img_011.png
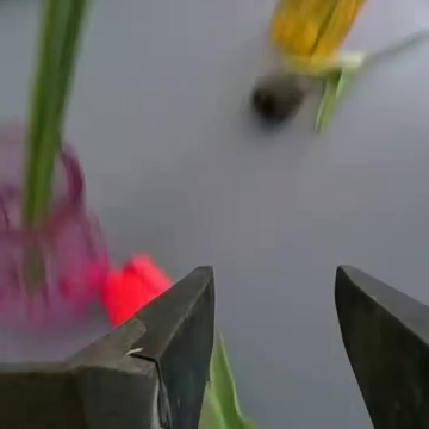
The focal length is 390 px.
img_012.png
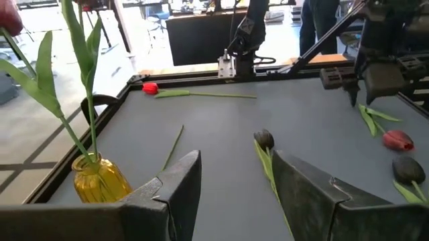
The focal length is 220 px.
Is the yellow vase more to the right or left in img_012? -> left
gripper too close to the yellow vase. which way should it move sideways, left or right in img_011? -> left
